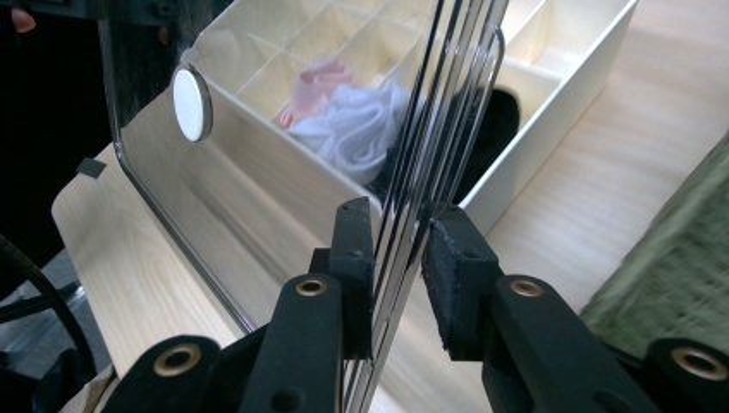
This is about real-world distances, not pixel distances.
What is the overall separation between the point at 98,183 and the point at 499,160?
0.441m

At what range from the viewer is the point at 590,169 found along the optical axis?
237mm

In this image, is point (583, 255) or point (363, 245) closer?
point (363, 245)

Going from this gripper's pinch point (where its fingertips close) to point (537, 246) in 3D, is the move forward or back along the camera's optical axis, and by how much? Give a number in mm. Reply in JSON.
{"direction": "forward", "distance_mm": 114}

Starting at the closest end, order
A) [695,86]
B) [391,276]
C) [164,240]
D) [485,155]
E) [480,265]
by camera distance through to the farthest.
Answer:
1. [480,265]
2. [391,276]
3. [485,155]
4. [695,86]
5. [164,240]

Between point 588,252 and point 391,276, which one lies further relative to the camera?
point 588,252

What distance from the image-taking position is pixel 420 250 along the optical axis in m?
0.100

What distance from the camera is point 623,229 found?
21.5cm

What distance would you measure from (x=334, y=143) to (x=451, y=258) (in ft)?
0.522

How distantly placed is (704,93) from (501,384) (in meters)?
0.272

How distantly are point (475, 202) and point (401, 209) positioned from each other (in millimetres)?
100

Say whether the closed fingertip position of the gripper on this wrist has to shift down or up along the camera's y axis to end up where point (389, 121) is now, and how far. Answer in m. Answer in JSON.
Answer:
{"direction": "up", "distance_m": 0.054}

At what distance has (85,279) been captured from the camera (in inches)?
14.06

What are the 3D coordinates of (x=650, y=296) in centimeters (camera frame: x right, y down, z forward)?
(14.8, 4.7, 19.1)

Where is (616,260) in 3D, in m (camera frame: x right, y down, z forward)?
(0.142, 0.031, 0.209)

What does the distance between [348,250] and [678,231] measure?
210 millimetres

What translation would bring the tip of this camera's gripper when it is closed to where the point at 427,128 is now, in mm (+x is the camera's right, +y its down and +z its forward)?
(5, -24, -29)

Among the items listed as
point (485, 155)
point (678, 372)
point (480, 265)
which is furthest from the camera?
point (485, 155)

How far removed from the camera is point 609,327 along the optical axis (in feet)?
0.630

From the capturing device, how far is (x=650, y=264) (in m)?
0.197

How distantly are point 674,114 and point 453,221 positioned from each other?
0.767ft

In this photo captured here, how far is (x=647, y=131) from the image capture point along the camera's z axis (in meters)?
0.235

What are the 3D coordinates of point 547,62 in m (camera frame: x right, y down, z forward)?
(0.140, -0.109, 0.283)

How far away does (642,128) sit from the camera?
0.238 meters

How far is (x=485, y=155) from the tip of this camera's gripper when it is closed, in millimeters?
99

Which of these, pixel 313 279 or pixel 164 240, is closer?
pixel 313 279

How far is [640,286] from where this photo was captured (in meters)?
0.194
